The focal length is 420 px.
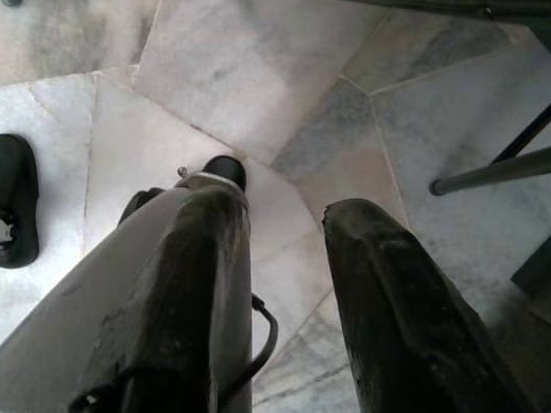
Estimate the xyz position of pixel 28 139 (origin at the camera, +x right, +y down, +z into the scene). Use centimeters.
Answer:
(-37.2, -10.1, 60.2)

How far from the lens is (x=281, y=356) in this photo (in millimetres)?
686

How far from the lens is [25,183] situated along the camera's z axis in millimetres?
586

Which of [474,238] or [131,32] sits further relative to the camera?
[474,238]

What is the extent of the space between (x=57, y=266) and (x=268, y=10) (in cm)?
50.5

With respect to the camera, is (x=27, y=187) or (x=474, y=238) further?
(x=474, y=238)

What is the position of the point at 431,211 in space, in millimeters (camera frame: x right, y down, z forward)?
(244, 8, 667)

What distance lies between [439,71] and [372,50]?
0.11 m

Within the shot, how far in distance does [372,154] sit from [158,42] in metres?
0.36

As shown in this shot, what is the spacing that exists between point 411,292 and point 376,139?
1.985 ft

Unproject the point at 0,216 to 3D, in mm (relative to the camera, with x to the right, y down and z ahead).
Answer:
(-376, 14, 550)

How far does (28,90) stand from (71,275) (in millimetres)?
571

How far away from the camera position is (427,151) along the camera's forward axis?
65.0 cm

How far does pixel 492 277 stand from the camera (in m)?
0.69

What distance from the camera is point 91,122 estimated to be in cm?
60.3

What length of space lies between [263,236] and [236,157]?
13.0 cm

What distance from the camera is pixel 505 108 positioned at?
0.65 meters

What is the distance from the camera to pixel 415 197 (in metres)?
0.66

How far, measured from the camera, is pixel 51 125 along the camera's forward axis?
60.0 cm

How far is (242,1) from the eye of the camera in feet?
1.95
